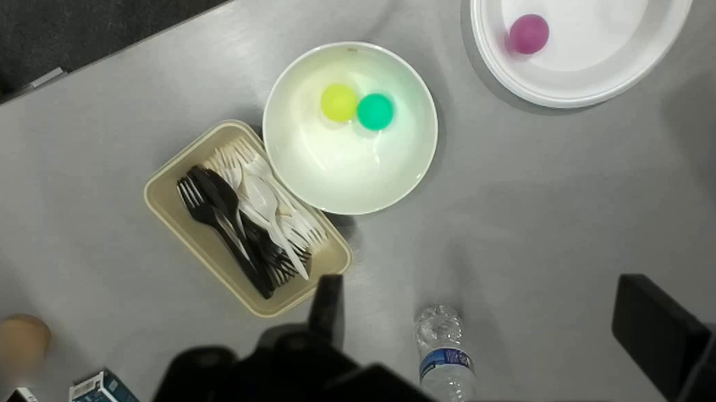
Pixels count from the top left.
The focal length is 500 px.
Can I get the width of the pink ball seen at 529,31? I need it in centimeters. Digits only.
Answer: 3.9
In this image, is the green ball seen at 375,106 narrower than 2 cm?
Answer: No
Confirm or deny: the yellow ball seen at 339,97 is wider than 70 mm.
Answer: No
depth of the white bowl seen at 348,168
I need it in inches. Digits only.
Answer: 22.8
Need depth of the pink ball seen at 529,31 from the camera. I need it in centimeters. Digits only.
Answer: 51.0
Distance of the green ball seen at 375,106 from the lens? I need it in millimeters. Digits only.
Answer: 530
